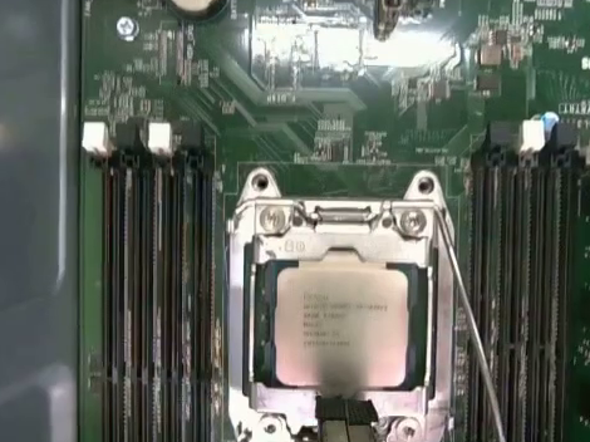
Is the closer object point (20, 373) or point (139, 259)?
point (20, 373)

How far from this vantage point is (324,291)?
16.3cm

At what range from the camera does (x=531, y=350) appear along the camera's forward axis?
0.164 m

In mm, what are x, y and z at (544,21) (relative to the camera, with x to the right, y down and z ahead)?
(86, -68, 167)

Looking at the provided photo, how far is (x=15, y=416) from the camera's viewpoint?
14.8cm

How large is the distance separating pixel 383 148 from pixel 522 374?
0.299ft

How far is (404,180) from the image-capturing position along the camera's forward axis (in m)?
0.169

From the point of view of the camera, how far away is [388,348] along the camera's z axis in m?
0.162

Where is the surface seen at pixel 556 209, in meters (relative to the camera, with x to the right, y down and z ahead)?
(0.088, -0.004, 0.162)

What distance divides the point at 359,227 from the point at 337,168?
0.022m

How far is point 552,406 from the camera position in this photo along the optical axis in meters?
0.164

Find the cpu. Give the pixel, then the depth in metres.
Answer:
(349, 325), 0.162 metres

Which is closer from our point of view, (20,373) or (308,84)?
(20,373)

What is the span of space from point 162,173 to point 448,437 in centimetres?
13.3

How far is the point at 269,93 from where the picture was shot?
6.78 inches

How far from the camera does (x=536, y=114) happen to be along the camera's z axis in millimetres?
167

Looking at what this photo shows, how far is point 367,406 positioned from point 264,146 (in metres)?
0.091
